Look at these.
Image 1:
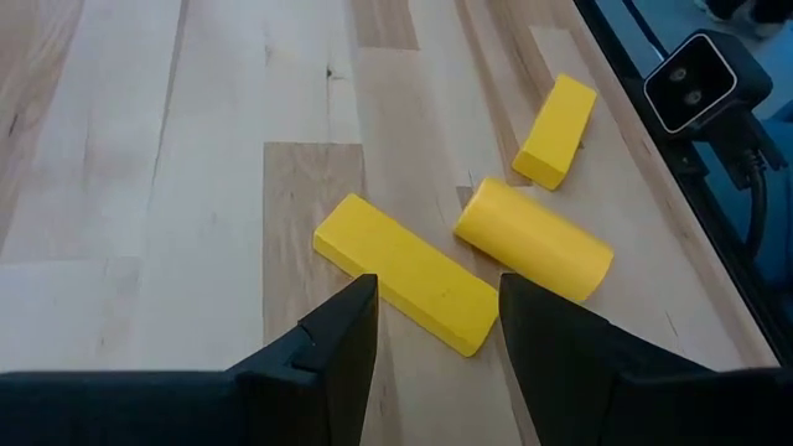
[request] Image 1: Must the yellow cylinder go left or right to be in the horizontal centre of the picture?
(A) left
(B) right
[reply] A
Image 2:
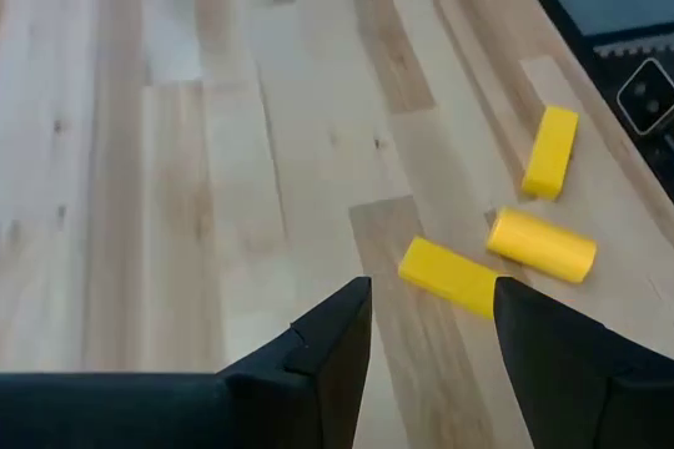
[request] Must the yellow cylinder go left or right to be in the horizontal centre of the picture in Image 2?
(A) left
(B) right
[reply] A
